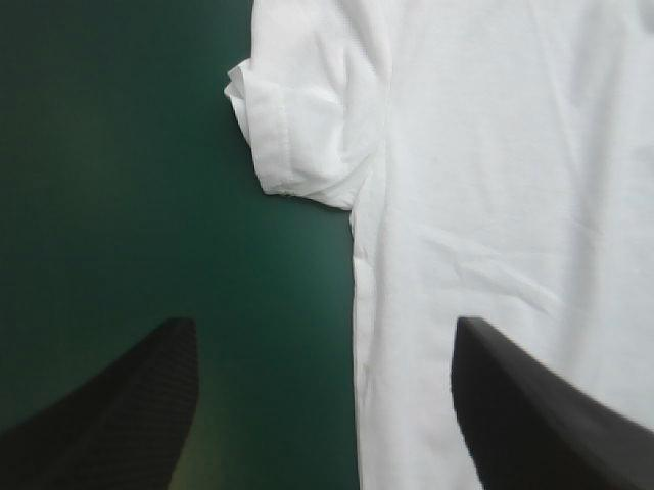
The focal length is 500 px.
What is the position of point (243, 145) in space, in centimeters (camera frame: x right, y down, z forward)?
(-5.3, -5.0, 33.8)

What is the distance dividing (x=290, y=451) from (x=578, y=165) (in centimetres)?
24.6

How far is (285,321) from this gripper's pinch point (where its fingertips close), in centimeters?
19.4

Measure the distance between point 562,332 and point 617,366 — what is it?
0.034m

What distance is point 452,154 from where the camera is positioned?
1.070 ft

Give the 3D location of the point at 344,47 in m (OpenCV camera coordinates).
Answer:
(0.015, -0.120, 0.352)

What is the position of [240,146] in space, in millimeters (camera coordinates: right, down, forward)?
(-55, -49, 338)

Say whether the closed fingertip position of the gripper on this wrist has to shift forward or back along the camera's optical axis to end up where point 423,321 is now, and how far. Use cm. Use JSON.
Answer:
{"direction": "forward", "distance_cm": 18.3}

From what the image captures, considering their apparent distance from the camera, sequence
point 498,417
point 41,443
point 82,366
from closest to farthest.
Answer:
point 41,443, point 498,417, point 82,366

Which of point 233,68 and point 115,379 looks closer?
point 115,379

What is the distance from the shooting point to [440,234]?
31.5 cm

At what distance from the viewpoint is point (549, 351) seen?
0.295 metres

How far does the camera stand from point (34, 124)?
353 mm

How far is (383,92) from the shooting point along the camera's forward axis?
1.121 feet

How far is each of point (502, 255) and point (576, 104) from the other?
0.113 m

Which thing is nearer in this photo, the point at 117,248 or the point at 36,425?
the point at 36,425

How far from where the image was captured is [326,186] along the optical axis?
0.327m

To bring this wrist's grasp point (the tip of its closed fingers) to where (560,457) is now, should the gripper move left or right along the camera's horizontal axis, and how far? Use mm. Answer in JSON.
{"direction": "right", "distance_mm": 31}

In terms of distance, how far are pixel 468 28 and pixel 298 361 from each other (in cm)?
25.0

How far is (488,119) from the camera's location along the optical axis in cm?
33.0

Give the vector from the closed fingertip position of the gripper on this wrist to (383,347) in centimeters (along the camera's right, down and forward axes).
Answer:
(3.4, 4.4, 18.0)

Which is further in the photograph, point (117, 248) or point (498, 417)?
point (117, 248)

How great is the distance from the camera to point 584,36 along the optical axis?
0.342m

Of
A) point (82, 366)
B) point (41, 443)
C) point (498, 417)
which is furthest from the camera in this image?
point (82, 366)

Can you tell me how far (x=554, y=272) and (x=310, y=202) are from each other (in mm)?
154

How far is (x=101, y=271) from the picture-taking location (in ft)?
1.066

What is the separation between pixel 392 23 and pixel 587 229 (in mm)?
187
